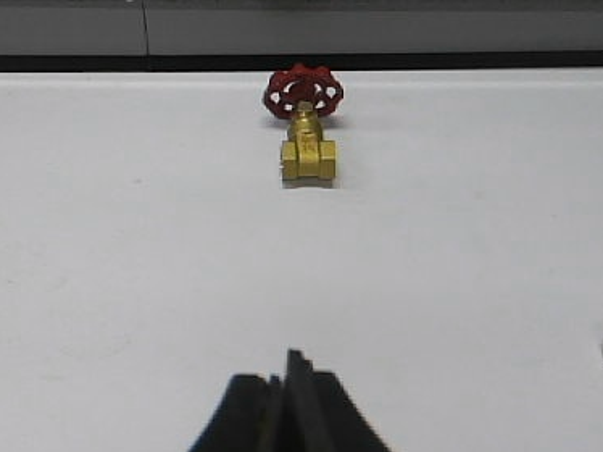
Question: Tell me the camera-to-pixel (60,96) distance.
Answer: approximately 55.1 cm

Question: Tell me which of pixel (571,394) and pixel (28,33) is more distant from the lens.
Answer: pixel (28,33)

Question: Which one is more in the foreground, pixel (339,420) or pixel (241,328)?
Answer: pixel (339,420)

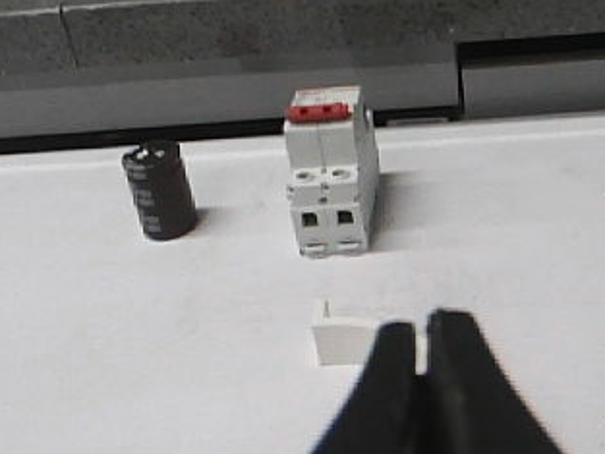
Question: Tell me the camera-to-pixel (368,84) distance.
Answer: approximately 58.4 cm

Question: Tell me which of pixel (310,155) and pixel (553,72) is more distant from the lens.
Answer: pixel (553,72)

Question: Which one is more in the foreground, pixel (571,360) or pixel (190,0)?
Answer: pixel (571,360)

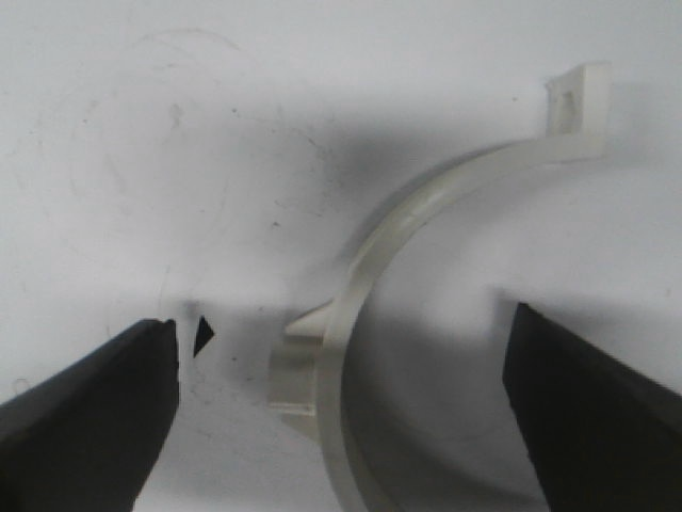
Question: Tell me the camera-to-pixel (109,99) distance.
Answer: approximately 13.4 cm

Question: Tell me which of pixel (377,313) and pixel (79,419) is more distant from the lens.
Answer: pixel (377,313)

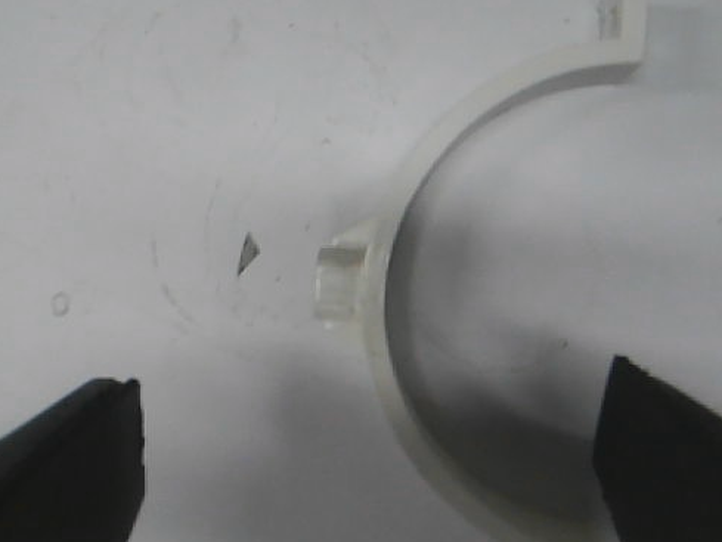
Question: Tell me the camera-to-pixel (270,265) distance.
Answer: approximately 18.7 cm

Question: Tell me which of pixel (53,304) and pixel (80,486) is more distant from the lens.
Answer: pixel (53,304)

